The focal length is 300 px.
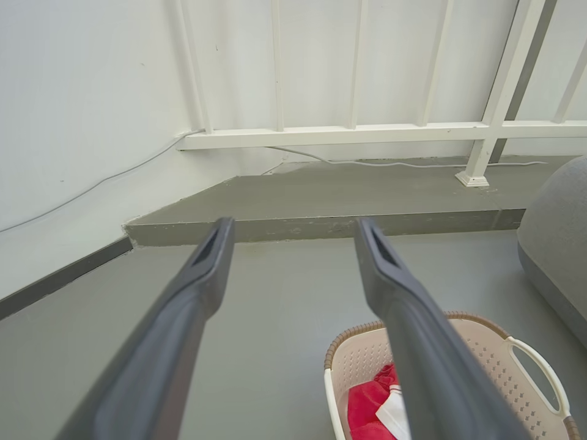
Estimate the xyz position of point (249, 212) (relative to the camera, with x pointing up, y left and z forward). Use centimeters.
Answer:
(2.2, 12.0, 81.2)

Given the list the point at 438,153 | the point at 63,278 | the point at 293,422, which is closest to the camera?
the point at 293,422

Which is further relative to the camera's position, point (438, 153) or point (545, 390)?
point (438, 153)

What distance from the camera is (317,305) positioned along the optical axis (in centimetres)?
65.9

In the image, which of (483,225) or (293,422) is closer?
(293,422)

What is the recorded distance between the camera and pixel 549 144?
3.468 feet

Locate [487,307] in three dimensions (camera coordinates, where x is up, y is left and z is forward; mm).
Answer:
(-186, -414, 649)

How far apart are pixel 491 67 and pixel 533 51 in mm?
156

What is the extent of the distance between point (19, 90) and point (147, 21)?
28.4cm

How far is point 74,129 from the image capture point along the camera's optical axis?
58.8cm

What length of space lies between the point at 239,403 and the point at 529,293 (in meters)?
0.653

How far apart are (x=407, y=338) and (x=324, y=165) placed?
0.992 m

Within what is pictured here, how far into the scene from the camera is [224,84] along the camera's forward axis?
80.4 centimetres

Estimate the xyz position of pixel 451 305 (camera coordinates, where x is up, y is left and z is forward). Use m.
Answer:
(-0.182, -0.338, 0.652)

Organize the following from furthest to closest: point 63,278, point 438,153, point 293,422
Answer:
point 438,153 → point 63,278 → point 293,422

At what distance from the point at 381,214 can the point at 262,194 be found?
0.342m

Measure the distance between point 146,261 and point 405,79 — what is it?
866mm

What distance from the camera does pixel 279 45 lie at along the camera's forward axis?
65.3 centimetres

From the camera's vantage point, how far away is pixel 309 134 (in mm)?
788

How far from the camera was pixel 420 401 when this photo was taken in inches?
2.49

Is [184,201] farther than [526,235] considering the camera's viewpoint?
Yes

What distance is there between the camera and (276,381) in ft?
1.749

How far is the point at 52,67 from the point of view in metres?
0.516
